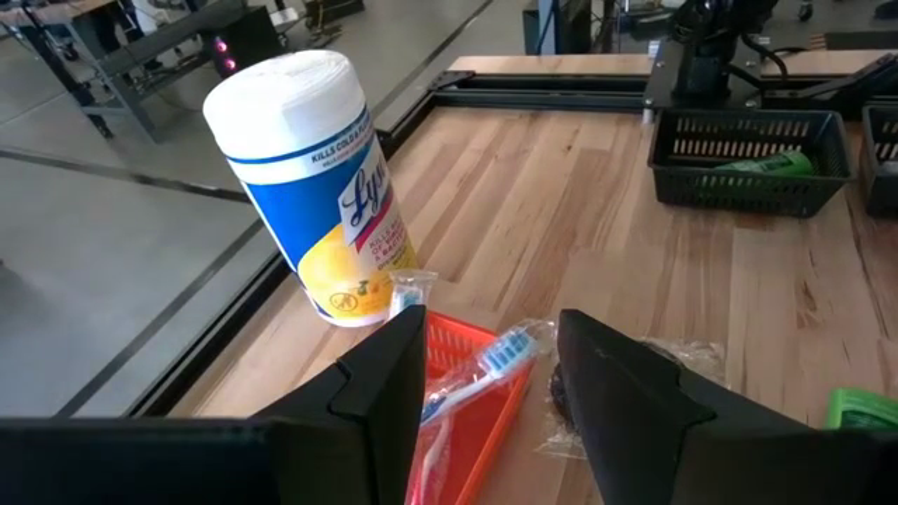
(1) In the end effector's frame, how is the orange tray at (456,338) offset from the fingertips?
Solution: Left by 7mm, down by 115mm, forward by 195mm.
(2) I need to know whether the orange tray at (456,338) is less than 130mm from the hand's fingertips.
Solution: No.
